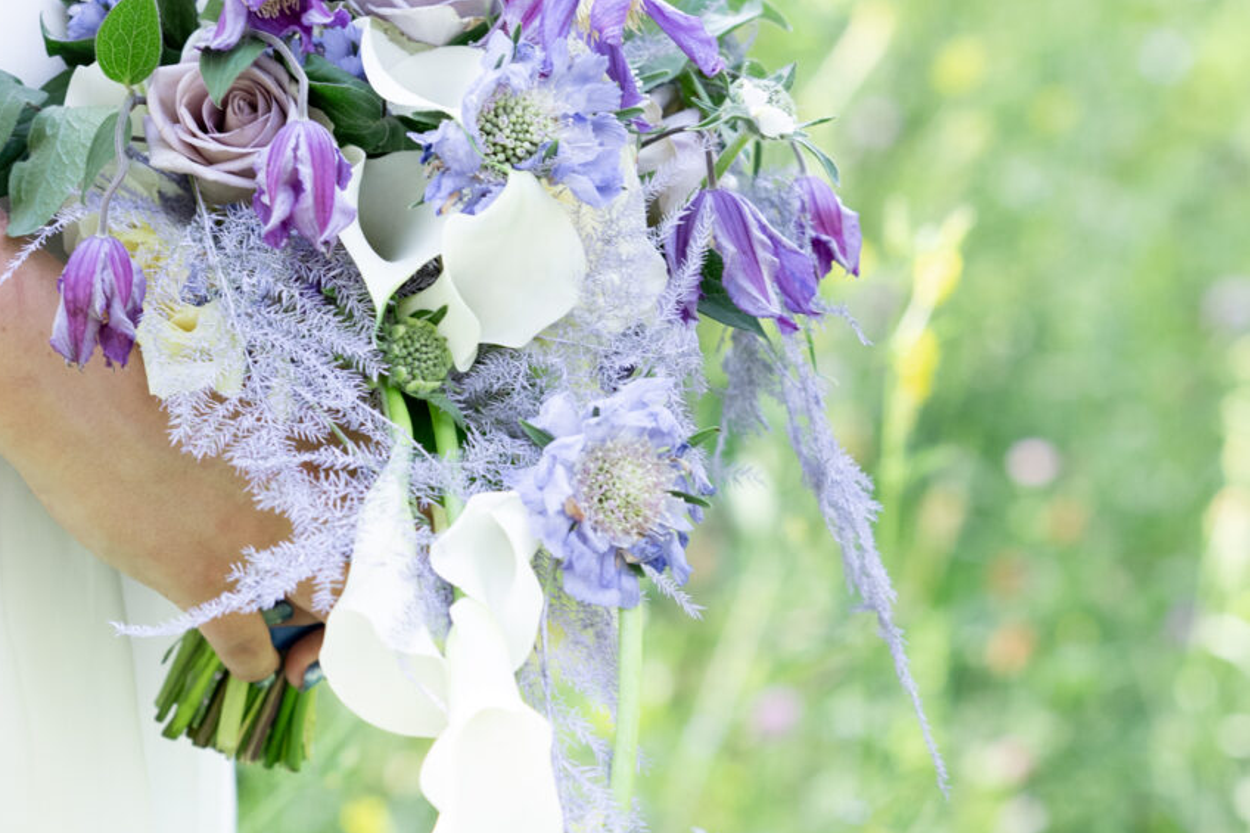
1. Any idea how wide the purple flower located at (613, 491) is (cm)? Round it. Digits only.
6
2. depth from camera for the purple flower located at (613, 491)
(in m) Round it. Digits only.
0.86
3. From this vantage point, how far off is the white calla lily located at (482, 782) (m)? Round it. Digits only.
0.82
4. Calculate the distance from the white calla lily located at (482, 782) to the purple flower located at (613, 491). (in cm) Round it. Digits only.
10
